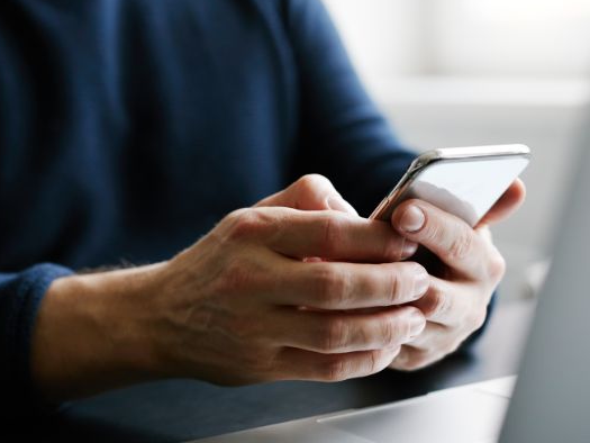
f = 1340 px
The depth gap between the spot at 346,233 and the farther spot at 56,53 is 0.312 m.
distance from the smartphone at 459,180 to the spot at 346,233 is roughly 0.060 m
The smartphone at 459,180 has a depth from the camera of 0.649 m.
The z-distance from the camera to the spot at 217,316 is 0.685 m.
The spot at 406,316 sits 0.675 m from the camera.
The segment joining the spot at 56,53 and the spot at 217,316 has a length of 0.355 m.
